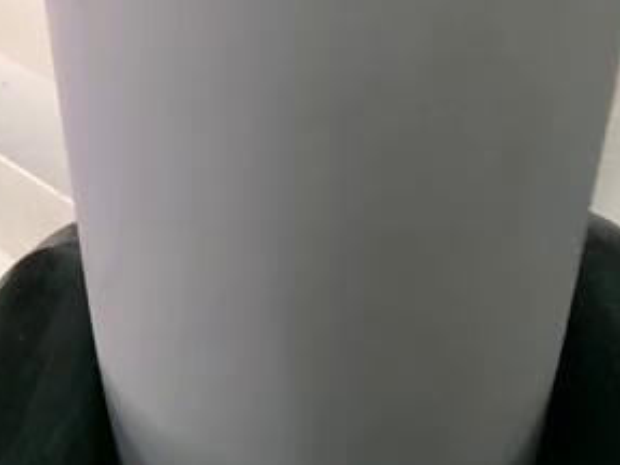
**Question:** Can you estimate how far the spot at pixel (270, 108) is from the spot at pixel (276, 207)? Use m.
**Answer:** 0.006 m

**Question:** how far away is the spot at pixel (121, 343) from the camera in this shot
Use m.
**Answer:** 0.061 m

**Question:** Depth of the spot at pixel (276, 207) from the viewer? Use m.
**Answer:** 0.053 m

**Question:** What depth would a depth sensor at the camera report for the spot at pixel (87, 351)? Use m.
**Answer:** 0.064 m

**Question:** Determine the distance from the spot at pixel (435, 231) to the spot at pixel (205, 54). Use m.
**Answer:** 0.018 m

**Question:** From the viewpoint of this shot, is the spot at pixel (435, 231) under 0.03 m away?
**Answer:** No

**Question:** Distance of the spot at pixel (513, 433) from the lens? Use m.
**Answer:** 0.065 m

